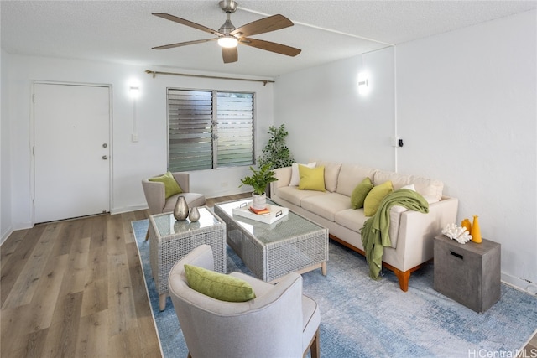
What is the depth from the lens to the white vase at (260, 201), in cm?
297.5
